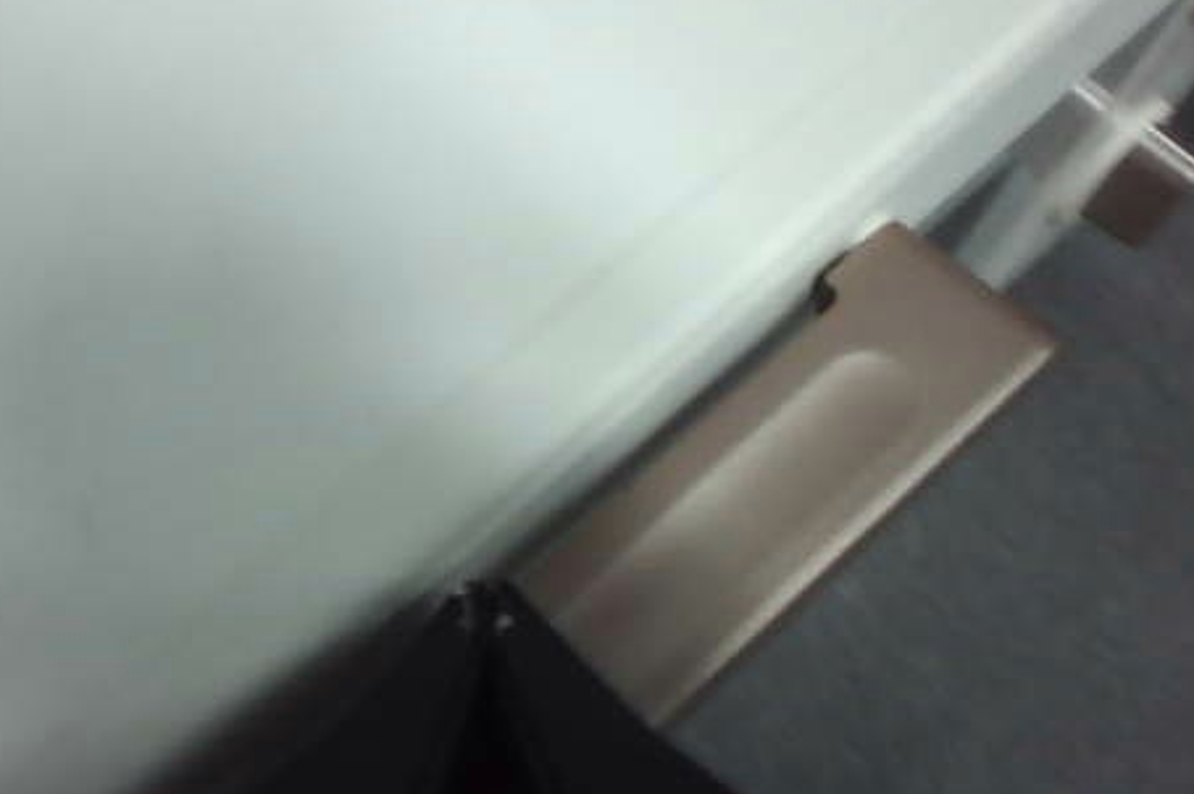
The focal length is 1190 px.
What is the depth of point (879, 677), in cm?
31.6
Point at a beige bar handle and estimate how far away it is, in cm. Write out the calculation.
Position in the image: (779, 477)
Endpoints: (722, 400), (857, 540)
Apparent span = sqrt((857 - 722)**2 + (540 - 400)**2) = 194 px
True span ~ 2.1 cm
Depth = focal length * true span / apparent span = 1190 * 2.1 / 194 = 12.9 cm
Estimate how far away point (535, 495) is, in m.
0.127
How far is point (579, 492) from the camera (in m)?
0.134
